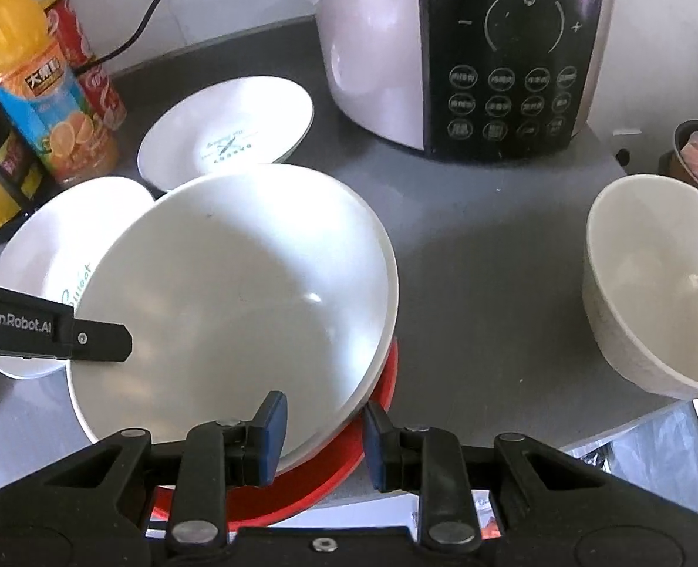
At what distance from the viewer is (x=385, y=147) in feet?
1.272

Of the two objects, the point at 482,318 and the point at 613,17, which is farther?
the point at 613,17

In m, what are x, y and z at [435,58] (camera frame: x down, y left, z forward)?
(-0.147, -0.058, 0.256)

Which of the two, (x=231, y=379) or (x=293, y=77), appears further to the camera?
(x=293, y=77)

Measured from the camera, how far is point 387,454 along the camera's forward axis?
0.093 meters

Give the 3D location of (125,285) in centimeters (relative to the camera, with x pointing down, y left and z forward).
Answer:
(0.0, 10.6, 19.0)

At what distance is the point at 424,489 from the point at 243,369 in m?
0.153

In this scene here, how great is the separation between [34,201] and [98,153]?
0.100 m

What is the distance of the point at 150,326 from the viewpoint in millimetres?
198

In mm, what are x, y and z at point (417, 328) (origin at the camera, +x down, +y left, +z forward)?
(30, -46, 290)

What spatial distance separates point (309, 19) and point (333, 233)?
0.421 meters

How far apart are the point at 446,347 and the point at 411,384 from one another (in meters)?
0.034

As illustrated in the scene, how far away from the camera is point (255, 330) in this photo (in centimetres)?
21.5

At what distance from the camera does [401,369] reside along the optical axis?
27.6 centimetres

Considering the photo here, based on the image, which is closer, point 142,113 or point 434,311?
point 434,311

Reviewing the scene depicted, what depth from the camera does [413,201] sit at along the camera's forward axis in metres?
0.351

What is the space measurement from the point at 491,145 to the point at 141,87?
0.444m

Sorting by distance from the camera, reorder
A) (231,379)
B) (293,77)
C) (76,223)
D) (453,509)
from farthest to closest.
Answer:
(293,77), (76,223), (231,379), (453,509)

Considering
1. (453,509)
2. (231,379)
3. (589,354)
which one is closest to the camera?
(453,509)

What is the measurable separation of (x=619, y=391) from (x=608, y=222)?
0.366ft

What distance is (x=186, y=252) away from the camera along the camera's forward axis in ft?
0.668

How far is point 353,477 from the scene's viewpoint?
0.239 m

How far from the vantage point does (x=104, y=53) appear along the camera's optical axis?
0.442 m
